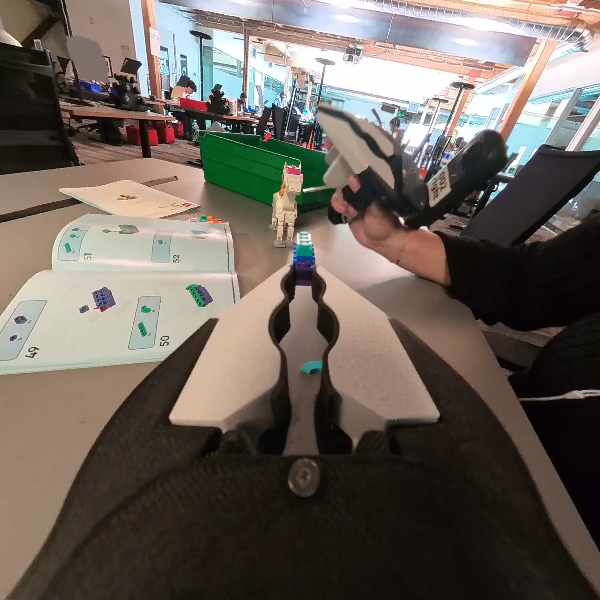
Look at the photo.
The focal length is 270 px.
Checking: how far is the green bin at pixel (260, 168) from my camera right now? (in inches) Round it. 21 in
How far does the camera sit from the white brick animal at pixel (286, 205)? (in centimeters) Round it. 38 cm
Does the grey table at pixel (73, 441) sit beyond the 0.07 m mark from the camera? yes
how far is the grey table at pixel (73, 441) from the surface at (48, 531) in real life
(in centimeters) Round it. 4 cm
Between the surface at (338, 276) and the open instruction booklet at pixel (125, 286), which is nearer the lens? the open instruction booklet at pixel (125, 286)
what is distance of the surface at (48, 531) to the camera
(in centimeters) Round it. 12 cm
